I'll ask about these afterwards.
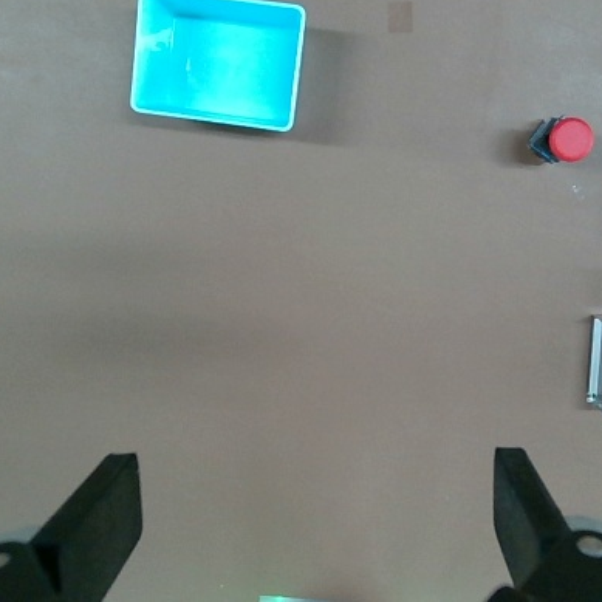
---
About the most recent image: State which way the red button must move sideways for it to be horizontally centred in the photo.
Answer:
left
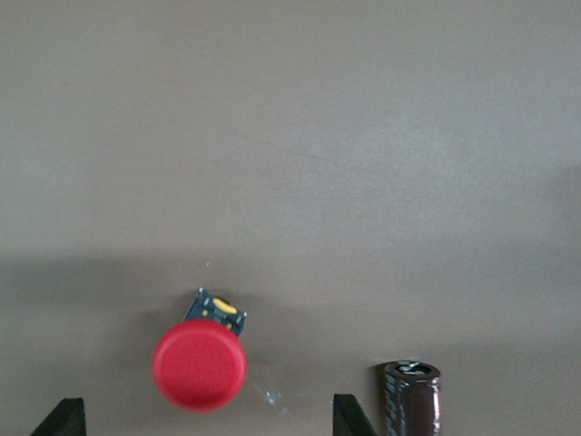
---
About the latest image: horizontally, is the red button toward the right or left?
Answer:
left
